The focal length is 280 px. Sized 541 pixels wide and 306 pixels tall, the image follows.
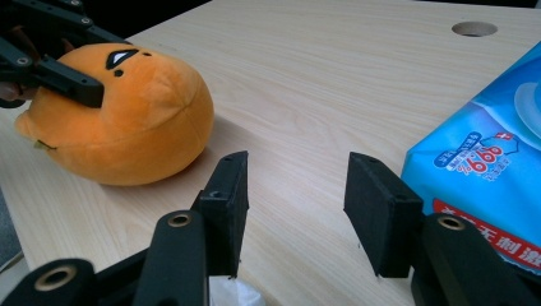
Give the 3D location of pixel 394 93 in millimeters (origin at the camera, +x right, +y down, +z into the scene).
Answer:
(129, -61, 286)

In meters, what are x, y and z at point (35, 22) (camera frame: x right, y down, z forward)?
(-0.179, -0.099, 0.210)

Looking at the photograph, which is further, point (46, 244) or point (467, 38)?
point (467, 38)

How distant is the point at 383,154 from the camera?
0.229 m

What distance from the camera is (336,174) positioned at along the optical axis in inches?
8.79

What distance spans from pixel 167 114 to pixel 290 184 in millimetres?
106

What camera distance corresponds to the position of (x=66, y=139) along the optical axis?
191mm

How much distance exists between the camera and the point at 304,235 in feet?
0.621

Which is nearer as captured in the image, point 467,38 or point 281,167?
point 281,167

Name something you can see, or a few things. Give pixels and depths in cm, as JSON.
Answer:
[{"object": "toy", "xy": [129, 121], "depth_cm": 18.2}]

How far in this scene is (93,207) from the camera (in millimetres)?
241

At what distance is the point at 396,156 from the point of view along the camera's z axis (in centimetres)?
22.6

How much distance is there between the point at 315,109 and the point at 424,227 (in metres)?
0.231

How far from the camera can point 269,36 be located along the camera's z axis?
0.450 meters

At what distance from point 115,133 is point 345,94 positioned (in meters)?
0.222

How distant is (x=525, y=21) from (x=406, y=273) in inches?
17.41

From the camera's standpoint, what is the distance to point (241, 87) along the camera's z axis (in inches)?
13.63

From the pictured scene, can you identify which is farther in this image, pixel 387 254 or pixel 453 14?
pixel 453 14
